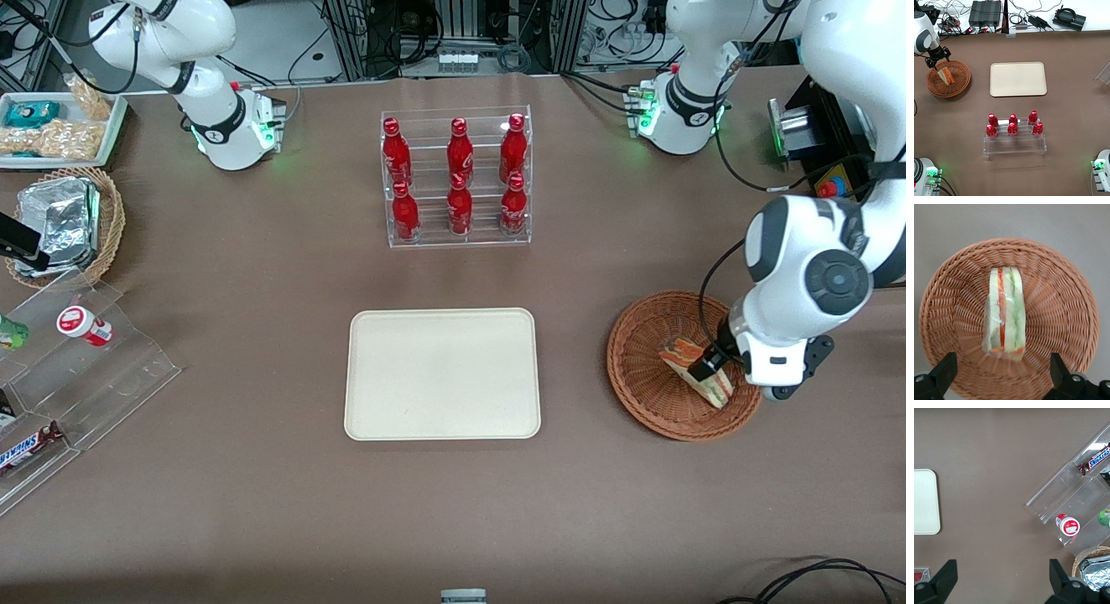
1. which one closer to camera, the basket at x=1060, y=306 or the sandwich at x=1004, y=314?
The sandwich.
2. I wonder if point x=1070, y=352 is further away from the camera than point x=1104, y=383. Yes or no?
Yes.
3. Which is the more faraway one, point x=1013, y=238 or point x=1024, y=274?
Point x=1024, y=274.
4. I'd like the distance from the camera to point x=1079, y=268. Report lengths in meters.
0.282 metres.
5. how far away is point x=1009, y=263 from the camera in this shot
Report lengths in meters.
0.269 metres.
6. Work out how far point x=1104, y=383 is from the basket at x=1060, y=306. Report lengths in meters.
0.195 metres.
